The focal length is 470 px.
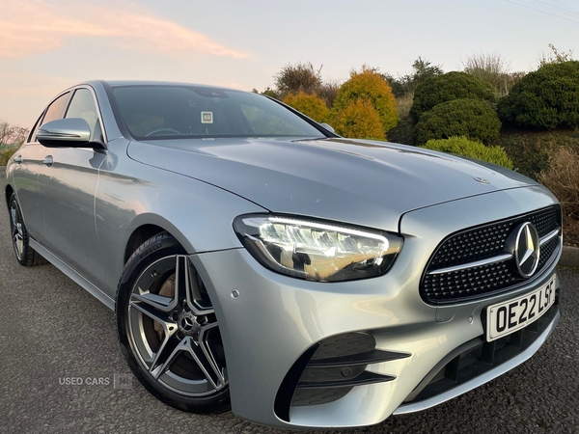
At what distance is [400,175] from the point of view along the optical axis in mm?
1741

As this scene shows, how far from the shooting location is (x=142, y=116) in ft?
8.34

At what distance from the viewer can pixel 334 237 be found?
142cm

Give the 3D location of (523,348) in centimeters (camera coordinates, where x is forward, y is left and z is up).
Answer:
(175, -87, -49)

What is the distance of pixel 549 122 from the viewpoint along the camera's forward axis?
778cm

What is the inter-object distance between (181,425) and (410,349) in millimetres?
947

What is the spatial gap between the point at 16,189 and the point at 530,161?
6785 millimetres

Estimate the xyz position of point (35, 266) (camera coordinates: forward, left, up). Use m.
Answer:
(4.02, 2.18, -0.43)

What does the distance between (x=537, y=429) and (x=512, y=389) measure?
0.27 meters

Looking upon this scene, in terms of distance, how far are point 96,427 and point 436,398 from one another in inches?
49.5

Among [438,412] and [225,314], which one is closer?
[225,314]

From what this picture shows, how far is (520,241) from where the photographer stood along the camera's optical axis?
1.63m

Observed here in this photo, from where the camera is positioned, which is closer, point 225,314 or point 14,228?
point 225,314

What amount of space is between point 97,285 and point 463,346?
5.96 feet

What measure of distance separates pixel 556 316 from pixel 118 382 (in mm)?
1947

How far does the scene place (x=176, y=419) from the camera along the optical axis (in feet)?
5.99

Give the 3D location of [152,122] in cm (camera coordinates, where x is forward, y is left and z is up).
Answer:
(253, 74, 51)

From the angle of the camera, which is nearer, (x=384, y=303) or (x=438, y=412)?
(x=384, y=303)

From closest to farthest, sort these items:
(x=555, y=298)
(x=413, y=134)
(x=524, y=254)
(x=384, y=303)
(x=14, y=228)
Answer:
(x=384, y=303) → (x=524, y=254) → (x=555, y=298) → (x=14, y=228) → (x=413, y=134)

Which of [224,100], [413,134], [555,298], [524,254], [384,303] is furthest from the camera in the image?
[413,134]

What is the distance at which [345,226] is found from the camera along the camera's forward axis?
142 centimetres

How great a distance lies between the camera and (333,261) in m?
1.40

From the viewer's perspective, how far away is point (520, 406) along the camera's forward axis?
6.21ft
